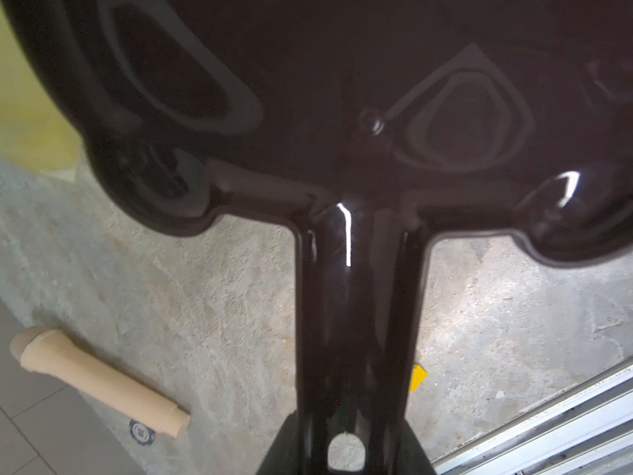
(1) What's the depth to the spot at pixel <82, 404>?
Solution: 479 millimetres
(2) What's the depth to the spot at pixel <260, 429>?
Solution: 339 millimetres
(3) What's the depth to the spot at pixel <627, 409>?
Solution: 211 millimetres
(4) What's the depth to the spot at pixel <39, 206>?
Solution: 396 millimetres
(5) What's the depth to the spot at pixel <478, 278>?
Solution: 238 millimetres
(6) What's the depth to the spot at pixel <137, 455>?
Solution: 417 millimetres
